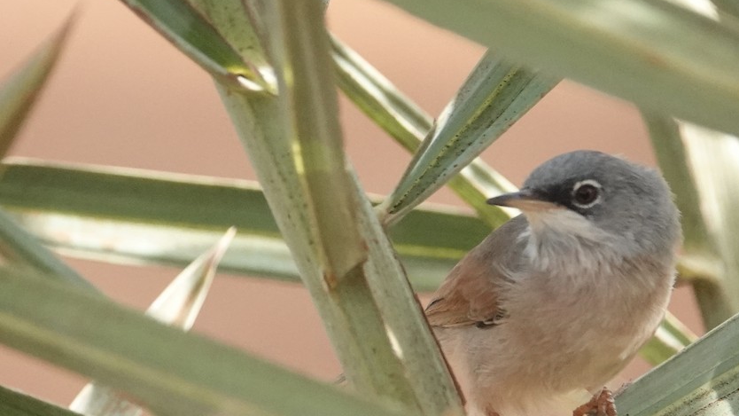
Please report the distance between the lens and the small bird. Tell me briefly.
=> The small bird sits 32.7 centimetres from the camera.
